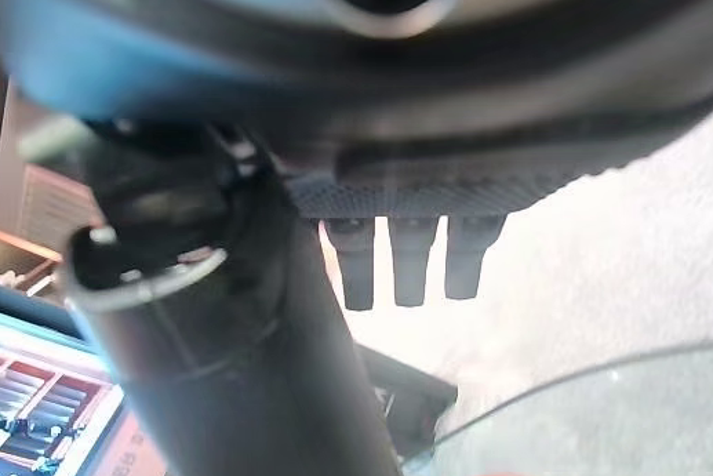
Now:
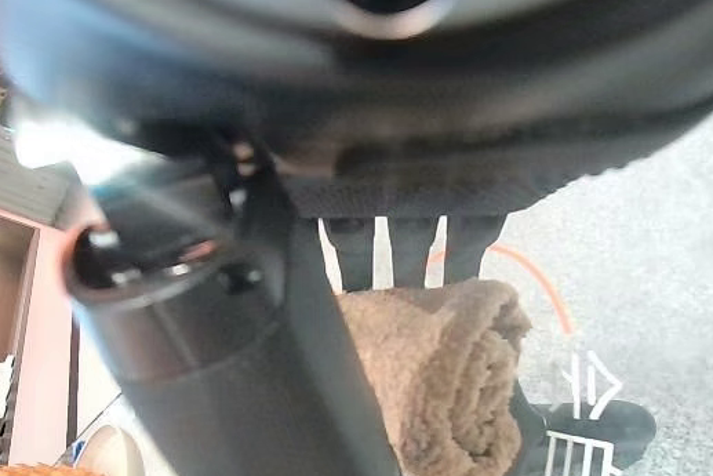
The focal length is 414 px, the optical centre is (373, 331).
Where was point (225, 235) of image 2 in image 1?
moved
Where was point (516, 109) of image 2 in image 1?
on the gripper
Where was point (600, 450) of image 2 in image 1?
out of view
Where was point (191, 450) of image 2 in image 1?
on the gripper
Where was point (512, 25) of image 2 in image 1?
on the gripper
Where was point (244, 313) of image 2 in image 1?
on the gripper
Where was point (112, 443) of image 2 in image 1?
out of view
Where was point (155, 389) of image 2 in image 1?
on the gripper
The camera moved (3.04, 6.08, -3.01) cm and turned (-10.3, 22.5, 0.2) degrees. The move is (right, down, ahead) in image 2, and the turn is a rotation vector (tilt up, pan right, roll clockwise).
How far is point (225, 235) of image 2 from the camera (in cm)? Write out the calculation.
Match in image 1: it moved, so can't triangulate
Depth ≈ 5.3 cm
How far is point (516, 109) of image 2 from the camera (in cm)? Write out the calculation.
Match in image 1: it moves with the camera, so can't triangulate
Depth ≈ 4.9 cm
